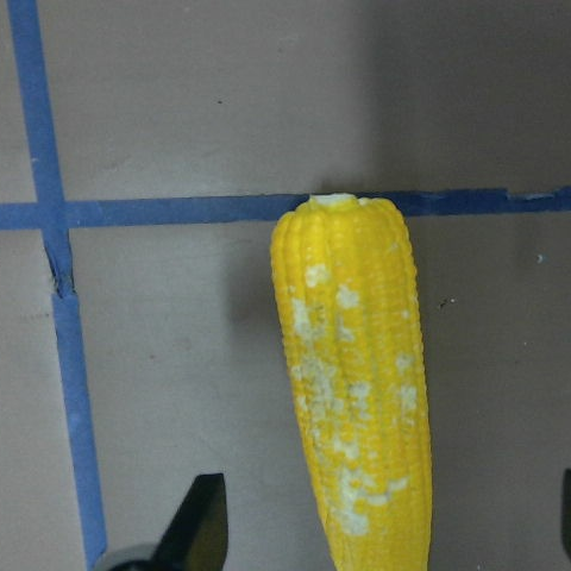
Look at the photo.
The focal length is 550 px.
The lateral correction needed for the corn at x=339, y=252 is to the left.
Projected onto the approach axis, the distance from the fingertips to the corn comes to two centimetres.
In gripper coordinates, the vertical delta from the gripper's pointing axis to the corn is seven centimetres up.
